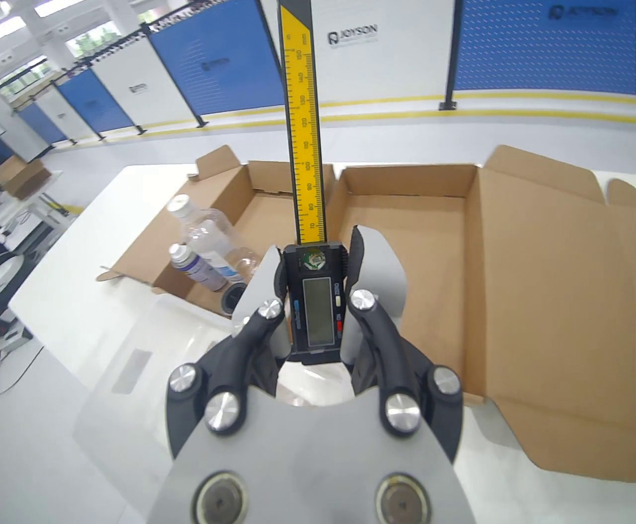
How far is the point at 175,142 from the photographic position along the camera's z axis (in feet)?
10.135

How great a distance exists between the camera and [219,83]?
254.6 cm

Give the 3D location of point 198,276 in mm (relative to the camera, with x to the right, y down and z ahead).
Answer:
(-193, 39, 380)

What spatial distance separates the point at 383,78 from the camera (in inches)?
77.25

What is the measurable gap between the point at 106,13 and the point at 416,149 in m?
4.003

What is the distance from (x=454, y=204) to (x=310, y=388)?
362 millimetres

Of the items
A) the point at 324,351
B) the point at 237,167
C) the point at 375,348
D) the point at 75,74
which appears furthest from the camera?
the point at 75,74

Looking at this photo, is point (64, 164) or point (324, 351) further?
point (64, 164)

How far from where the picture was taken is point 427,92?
1929 mm

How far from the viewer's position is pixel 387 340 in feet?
0.239

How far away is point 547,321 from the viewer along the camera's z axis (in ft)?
0.762

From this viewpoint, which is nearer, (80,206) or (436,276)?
(436,276)

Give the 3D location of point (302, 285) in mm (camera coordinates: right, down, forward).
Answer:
(-7, 16, 119)

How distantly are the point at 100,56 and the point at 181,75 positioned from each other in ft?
4.295

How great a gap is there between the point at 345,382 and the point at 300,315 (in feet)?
0.733

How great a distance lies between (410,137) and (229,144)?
1880 millimetres

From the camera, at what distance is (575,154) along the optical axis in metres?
1.328

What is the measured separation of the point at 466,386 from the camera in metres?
0.244

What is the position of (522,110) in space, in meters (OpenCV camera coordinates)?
(1.506, -1.047, 1.643)

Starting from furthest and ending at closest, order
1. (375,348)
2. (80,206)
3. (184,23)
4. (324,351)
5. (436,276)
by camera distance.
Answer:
(80,206) → (184,23) → (436,276) → (324,351) → (375,348)

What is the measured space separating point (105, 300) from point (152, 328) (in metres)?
0.294

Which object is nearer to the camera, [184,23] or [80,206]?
[184,23]

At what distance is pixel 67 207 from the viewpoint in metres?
2.977
